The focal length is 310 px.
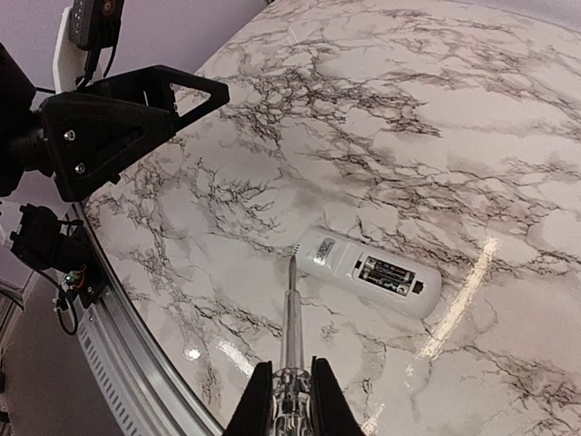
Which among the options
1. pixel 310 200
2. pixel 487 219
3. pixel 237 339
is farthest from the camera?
pixel 310 200

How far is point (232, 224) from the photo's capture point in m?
0.37

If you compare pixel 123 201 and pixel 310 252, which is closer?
pixel 310 252

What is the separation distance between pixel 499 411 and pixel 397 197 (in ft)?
0.73

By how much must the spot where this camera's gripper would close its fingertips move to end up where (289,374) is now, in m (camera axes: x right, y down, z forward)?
(-0.001, -0.004, -0.009)

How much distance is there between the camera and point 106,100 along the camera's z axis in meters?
0.15

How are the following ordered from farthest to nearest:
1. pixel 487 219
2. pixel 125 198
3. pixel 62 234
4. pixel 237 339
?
pixel 125 198 > pixel 62 234 > pixel 237 339 > pixel 487 219

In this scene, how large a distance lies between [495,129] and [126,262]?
521 millimetres

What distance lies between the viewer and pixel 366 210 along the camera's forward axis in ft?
1.01

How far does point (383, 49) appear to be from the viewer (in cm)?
41.4

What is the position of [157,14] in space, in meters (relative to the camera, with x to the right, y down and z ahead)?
(-0.287, -0.456, 0.571)

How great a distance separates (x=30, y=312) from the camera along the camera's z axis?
1.693ft

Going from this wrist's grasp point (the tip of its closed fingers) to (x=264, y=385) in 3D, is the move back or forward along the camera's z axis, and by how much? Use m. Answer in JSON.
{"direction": "back", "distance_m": 0.019}

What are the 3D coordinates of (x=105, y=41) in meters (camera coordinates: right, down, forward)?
(-0.127, -0.124, 0.174)

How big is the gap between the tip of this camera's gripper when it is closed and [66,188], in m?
0.16

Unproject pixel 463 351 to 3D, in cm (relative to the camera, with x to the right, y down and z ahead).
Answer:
(14.6, 11.0, 21.0)

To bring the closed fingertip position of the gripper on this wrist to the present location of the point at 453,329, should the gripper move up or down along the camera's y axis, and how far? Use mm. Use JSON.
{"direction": "down", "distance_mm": 42}

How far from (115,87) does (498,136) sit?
0.37 meters

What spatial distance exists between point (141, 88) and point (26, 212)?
31.2cm

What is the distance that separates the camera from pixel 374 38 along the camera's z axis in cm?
43.7

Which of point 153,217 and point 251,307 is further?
point 153,217

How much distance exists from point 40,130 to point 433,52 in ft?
1.56

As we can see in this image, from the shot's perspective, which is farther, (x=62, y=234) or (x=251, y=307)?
(x=62, y=234)

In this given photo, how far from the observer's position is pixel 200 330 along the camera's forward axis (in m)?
0.32

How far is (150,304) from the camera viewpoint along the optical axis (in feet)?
1.22

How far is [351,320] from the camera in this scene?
26.4 cm

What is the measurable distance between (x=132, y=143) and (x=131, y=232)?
347 mm
